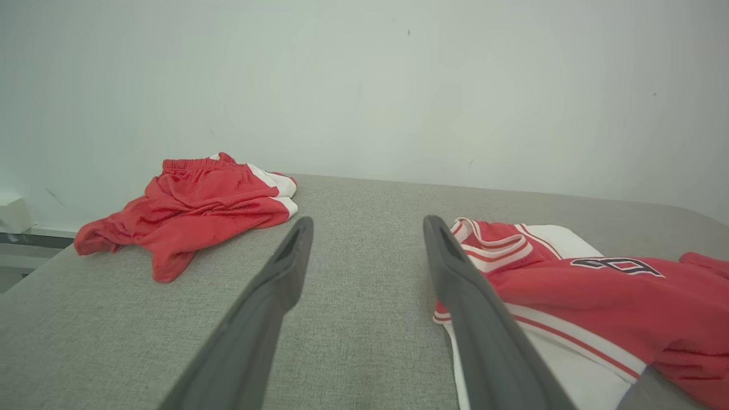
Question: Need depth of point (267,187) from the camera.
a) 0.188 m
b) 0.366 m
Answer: b)

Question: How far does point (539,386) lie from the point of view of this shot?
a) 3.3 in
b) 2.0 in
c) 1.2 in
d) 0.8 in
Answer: b)

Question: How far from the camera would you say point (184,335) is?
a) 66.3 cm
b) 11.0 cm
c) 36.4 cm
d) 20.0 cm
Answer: d)

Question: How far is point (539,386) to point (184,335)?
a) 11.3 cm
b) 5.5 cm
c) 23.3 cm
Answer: c)

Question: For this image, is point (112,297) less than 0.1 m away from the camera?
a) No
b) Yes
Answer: a)

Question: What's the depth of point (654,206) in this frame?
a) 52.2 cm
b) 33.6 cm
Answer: a)

